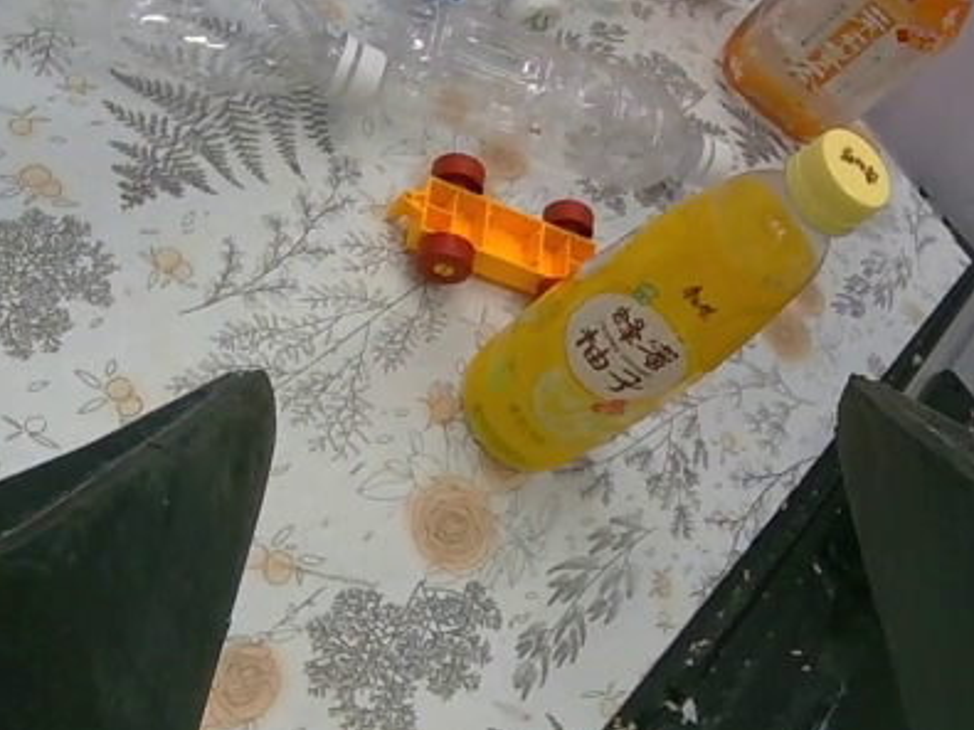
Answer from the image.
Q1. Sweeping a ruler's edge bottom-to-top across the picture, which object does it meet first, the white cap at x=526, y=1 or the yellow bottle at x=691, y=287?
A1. The yellow bottle.

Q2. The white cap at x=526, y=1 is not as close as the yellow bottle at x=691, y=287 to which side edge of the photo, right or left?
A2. Right.

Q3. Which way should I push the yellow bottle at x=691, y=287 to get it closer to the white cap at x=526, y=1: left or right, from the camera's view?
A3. Left.

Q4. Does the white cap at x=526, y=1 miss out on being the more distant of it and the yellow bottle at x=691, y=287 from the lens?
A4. No.

